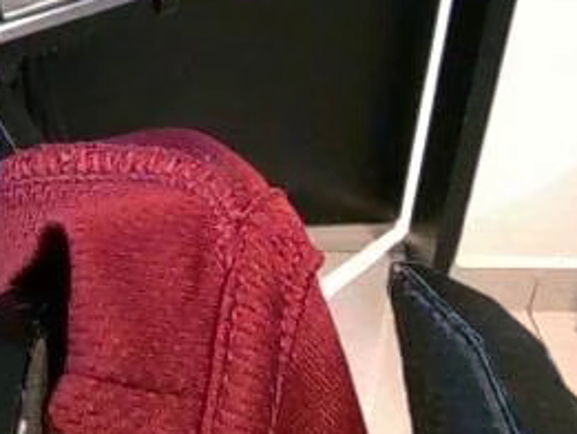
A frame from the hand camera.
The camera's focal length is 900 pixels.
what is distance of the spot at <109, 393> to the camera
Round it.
3 in
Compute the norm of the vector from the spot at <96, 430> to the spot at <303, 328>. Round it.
1 in
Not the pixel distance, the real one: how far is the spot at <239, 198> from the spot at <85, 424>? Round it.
1 in
